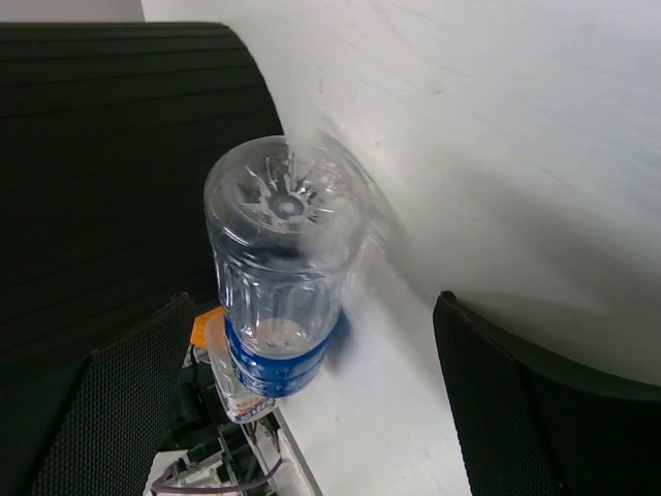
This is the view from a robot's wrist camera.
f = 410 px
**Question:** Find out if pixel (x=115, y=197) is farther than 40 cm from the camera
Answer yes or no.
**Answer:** no

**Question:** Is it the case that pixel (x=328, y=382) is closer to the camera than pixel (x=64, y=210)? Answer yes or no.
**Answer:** no

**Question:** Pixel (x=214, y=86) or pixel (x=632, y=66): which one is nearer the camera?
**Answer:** pixel (x=632, y=66)

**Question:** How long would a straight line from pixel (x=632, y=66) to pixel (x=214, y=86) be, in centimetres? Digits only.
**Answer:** 18.1

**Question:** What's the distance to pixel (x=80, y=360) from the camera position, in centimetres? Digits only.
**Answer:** 8.4

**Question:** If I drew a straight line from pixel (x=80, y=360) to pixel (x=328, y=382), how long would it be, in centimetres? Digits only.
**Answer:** 23.4

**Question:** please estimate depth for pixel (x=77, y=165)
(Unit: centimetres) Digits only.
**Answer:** 17.2

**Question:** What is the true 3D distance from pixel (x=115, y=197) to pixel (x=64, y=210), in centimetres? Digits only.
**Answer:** 2.1

